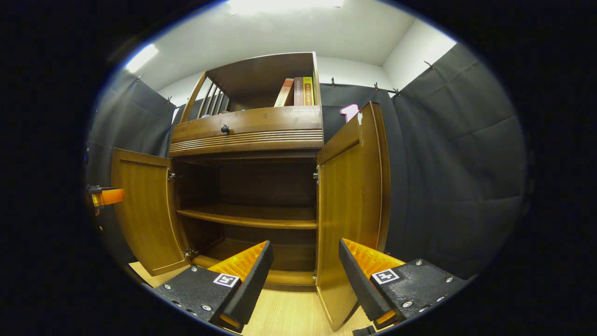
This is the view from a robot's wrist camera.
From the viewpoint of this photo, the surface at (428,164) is sixty-seven centimetres away.
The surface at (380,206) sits eleven centimetres from the camera.
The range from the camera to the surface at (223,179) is seventy-nine centimetres.
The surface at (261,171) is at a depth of eighty centimetres.
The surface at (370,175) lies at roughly thirteen centimetres from the camera.
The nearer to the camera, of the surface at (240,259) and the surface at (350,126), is the surface at (240,259).
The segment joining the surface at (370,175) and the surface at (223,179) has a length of eighty-four centimetres.
